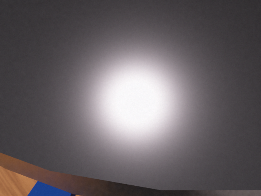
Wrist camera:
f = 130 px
please estimate depth for the can located at (132,95)
Use cm.
Answer: Approximately 0.6 cm.
From this vantage point, how far off is the surface at (40,193)? Use cm.
Answer: Around 7.0 cm.
How far away from the viewer does the surface at (163,134) sit? Use cm.
Answer: 0.6 cm or so.
please estimate depth for the surface at (233,43)
Use cm.
Answer: The surface at (233,43) sits about 0.6 cm away.
What depth would a depth sensor at the camera report for the surface at (180,193)? Use cm.
Answer: It's roughly 0.6 cm from the lens.
Depth of the surface at (234,10) from the viewer? Use cm.
Answer: Roughly 0.6 cm.
camera to the surface at (187,173) distance pls
Use cm.
Answer: The camera is 0.6 cm from the surface at (187,173).
What's the z-distance of the surface at (60,170) from the camera? Use cm.
Answer: Its depth is about 0.6 cm.
